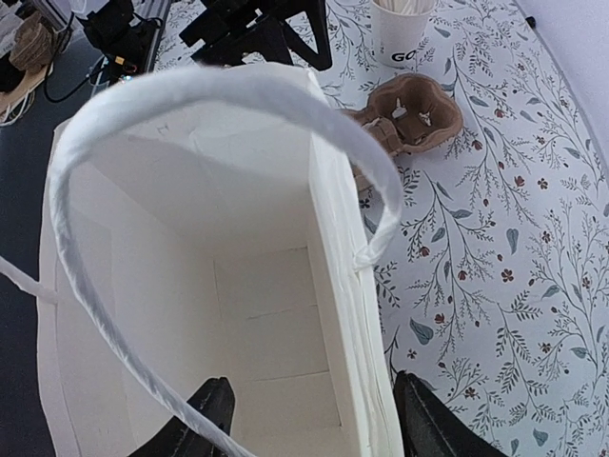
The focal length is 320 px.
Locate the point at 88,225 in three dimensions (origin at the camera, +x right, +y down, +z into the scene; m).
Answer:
(-0.132, -0.001, 0.168)

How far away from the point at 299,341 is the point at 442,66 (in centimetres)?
42.8

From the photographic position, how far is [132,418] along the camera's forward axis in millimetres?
153

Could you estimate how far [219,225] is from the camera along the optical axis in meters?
0.280

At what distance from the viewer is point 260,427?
1.009 ft

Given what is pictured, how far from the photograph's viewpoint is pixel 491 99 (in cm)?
39.3

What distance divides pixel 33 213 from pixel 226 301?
40.7 centimetres

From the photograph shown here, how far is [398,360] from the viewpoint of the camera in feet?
1.049

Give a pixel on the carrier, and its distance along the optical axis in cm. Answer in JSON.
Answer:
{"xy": [409, 114], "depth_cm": 39.3}

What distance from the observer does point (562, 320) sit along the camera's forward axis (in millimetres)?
303

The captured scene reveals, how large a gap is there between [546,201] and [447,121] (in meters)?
0.173

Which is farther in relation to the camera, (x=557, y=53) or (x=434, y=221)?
(x=557, y=53)

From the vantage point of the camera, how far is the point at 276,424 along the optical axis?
1.011 feet

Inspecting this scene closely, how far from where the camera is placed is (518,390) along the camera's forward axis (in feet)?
0.951

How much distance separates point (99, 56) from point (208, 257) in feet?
1.746

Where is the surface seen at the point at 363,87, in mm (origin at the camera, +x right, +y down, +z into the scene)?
(81, -192, 416)

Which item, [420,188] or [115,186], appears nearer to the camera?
[115,186]

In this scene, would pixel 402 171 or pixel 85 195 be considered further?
pixel 402 171
